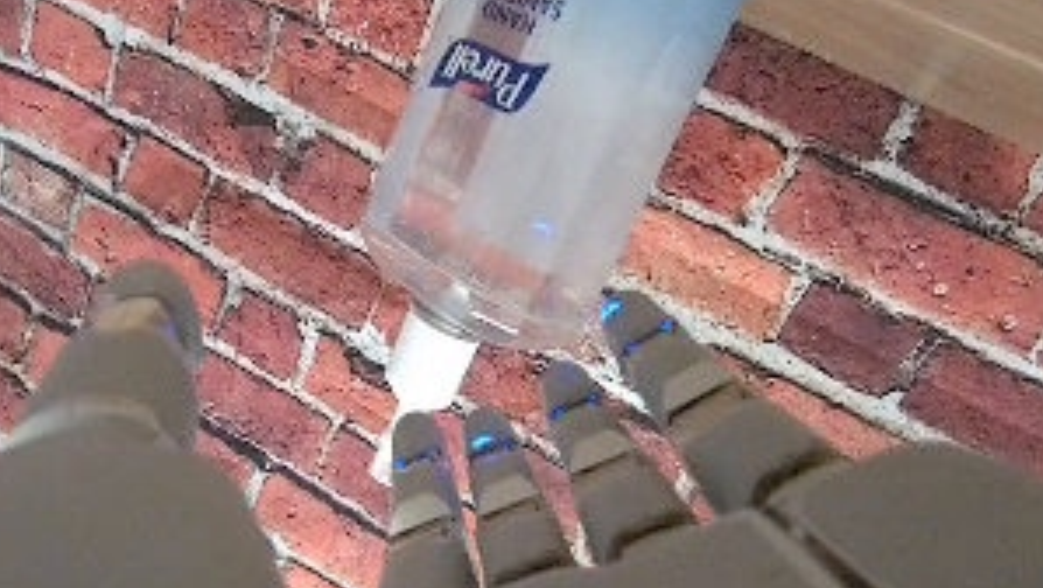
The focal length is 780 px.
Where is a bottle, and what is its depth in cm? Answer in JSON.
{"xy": [575, 8], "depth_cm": 24.6}
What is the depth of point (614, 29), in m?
0.246
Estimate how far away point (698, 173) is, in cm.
57.6
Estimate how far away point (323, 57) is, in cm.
65.6
